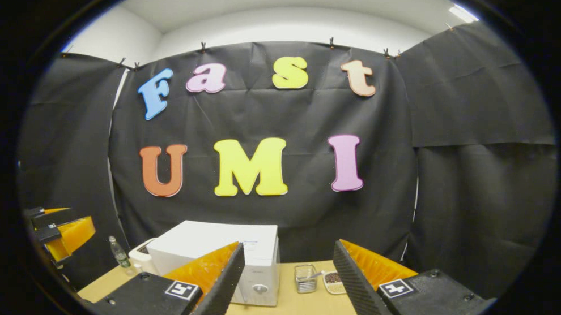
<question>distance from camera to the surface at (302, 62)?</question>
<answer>35.6 in</answer>
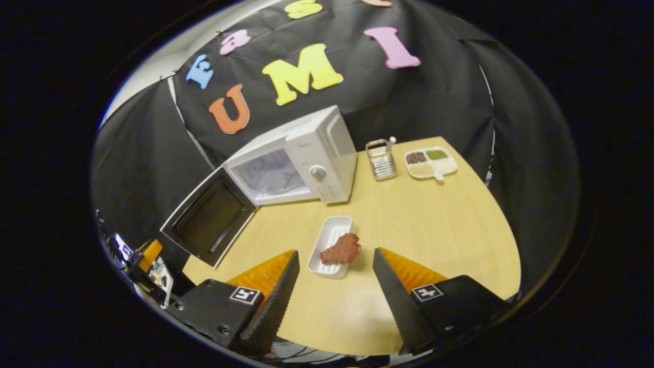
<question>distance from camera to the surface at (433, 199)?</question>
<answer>13.9 in</answer>
